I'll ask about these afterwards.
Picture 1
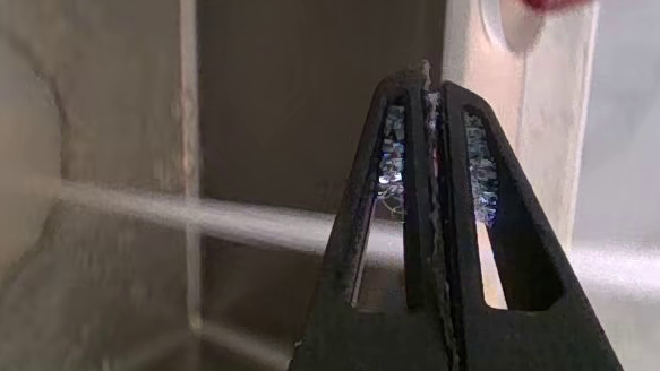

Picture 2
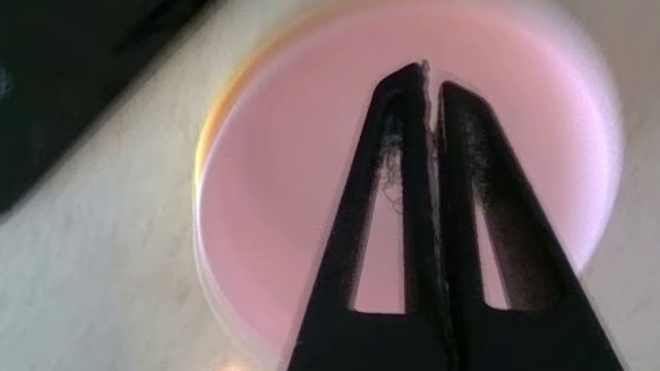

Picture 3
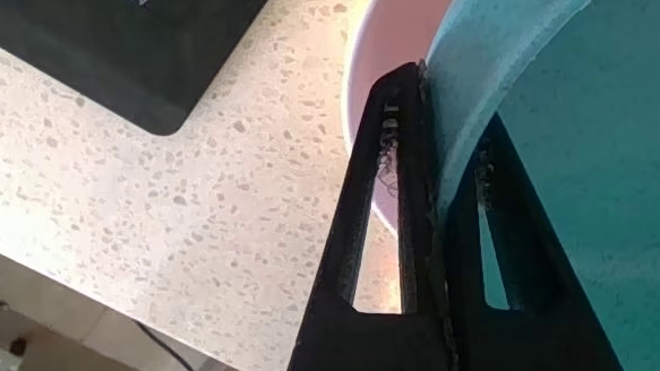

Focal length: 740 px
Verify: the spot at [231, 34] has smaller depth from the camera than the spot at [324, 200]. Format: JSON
{"value": true}
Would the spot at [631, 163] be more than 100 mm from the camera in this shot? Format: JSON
{"value": true}
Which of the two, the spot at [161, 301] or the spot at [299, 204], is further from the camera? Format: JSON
{"value": "spot at [161, 301]"}
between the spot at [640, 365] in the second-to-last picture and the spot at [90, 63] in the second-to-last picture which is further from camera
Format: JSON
{"value": "spot at [640, 365] in the second-to-last picture"}
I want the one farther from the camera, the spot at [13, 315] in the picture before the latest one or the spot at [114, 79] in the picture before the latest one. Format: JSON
{"value": "spot at [13, 315] in the picture before the latest one"}
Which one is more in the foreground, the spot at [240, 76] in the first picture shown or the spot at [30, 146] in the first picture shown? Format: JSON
{"value": "spot at [30, 146] in the first picture shown"}
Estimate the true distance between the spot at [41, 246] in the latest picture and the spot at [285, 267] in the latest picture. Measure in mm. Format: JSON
{"value_mm": 97}
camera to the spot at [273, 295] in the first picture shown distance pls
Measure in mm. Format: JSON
{"value_mm": 548}
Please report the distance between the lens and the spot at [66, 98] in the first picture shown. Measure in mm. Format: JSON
{"value_mm": 447}
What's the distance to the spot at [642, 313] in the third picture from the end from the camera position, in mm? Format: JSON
{"value_mm": 540}
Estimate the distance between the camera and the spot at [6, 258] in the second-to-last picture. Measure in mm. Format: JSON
{"value_mm": 265}
